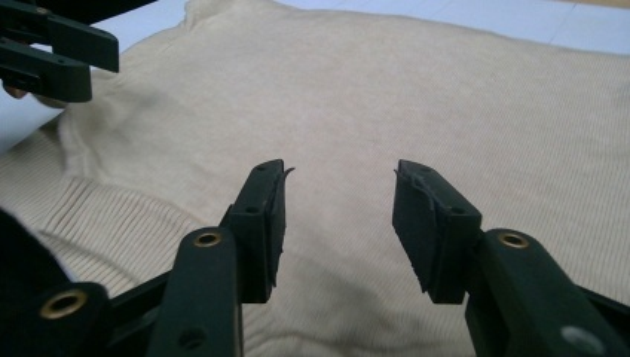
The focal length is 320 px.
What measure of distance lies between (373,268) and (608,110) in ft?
0.576

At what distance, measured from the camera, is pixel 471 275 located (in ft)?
0.241

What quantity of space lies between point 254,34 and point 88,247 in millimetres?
235

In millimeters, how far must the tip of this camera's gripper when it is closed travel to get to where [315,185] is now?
77

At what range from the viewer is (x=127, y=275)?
15.6 cm

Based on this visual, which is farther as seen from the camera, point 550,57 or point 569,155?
point 550,57

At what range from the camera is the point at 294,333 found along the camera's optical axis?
0.439ft

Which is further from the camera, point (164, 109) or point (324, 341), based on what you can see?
point (164, 109)

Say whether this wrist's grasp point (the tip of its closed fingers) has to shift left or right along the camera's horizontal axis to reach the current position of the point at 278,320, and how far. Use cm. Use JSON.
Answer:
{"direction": "left", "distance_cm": 2.4}

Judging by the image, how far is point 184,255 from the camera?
0.216 ft

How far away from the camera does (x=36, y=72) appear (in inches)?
6.58

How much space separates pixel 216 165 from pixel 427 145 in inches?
5.14

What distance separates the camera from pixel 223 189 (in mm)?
191

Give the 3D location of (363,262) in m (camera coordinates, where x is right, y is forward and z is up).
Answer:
(0.023, 0.154, -0.040)

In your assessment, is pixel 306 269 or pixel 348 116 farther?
pixel 348 116

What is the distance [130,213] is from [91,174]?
0.055 m

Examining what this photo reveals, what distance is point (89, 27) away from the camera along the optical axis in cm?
20.4

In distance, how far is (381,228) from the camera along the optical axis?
0.542 ft

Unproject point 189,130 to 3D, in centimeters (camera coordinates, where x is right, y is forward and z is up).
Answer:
(-8.9, 22.9, 3.4)

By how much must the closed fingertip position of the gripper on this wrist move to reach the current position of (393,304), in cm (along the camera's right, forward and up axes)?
(2.5, 2.6, -4.7)

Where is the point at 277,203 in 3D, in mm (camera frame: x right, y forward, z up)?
(-10, 87, -7)

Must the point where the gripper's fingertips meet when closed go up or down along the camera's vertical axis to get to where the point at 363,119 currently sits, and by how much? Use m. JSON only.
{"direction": "up", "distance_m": 0.045}

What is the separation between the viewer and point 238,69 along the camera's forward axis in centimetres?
27.3

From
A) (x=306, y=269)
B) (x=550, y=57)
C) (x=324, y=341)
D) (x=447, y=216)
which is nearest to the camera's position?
(x=447, y=216)

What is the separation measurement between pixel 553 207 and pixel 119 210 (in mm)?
235

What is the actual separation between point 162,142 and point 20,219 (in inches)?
3.60

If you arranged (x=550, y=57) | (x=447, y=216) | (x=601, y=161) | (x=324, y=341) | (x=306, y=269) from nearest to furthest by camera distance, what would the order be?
1. (x=447, y=216)
2. (x=324, y=341)
3. (x=306, y=269)
4. (x=601, y=161)
5. (x=550, y=57)
